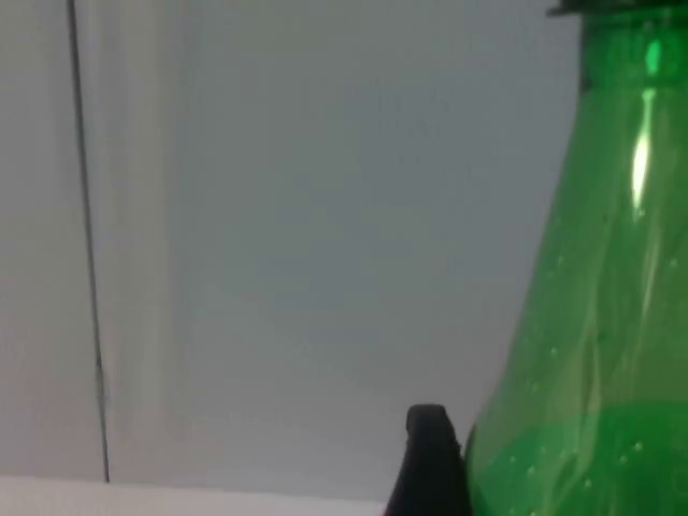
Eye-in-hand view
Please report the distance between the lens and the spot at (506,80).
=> 42 centimeters.
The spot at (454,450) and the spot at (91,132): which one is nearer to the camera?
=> The spot at (454,450).
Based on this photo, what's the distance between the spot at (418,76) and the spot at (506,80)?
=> 6 centimeters.
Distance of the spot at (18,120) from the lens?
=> 42 centimeters.
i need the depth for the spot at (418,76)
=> 42 centimeters.
